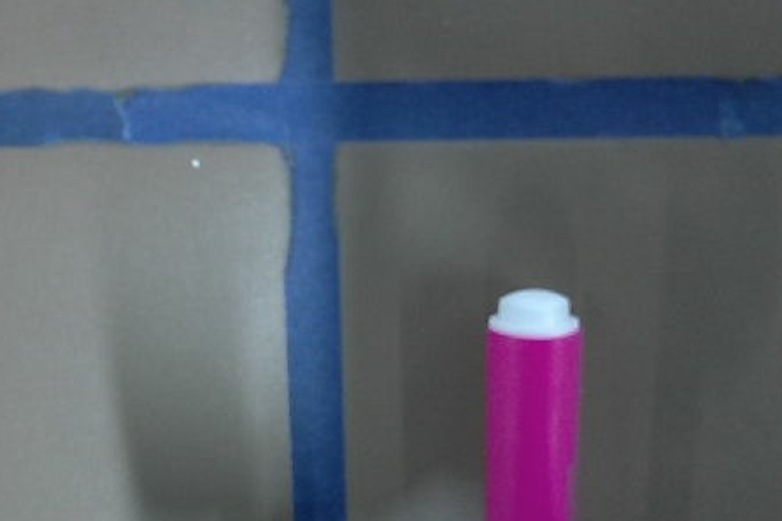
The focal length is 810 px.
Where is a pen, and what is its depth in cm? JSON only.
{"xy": [533, 511], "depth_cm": 14.3}
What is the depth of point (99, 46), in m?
0.138
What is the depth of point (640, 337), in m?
0.145
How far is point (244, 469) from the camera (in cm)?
15.1
